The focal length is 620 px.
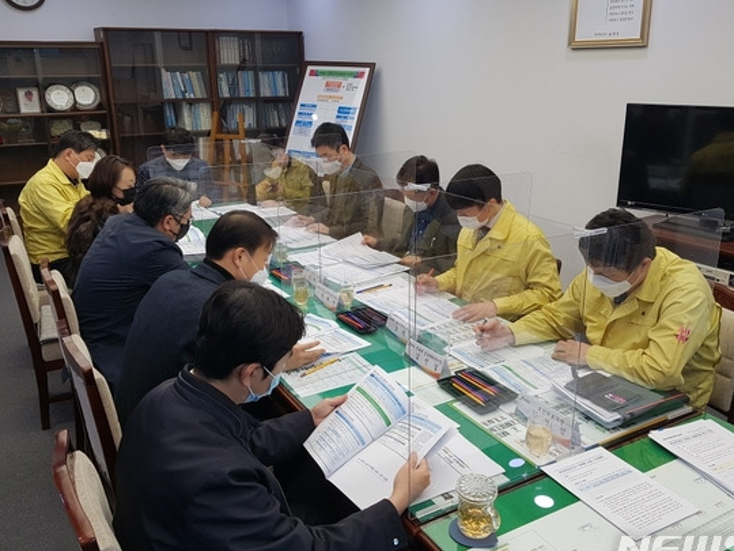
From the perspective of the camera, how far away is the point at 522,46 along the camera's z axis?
4.19 metres

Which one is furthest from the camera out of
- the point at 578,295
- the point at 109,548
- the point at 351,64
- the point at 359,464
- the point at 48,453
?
the point at 351,64

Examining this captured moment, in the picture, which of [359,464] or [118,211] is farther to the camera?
[118,211]

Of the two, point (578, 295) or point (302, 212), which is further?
point (302, 212)

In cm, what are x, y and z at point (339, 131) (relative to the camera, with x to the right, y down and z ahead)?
(-19, -101, 431)

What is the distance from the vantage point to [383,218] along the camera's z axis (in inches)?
132

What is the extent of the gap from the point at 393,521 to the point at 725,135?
9.18 ft

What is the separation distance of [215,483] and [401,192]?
262 cm

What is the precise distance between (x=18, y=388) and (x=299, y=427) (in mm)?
2425

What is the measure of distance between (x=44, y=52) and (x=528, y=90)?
444 cm

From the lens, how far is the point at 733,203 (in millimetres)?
3088

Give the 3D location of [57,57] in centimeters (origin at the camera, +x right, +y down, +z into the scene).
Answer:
(-289, -203, 582)

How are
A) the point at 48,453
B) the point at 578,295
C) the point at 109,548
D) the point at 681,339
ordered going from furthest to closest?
the point at 48,453, the point at 578,295, the point at 681,339, the point at 109,548

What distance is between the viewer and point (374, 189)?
3735mm

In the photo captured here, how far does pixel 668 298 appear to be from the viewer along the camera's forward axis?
70.4 inches

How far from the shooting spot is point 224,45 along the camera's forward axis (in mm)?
6401

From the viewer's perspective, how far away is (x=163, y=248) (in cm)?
235

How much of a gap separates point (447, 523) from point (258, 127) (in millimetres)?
6068

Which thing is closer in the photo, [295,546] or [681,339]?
[295,546]

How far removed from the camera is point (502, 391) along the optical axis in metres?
1.69

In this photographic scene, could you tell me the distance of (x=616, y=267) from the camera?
1786 mm

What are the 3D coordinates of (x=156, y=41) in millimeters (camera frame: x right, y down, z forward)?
(-2077, -2316, 6139)

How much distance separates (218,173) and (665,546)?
3.93 meters
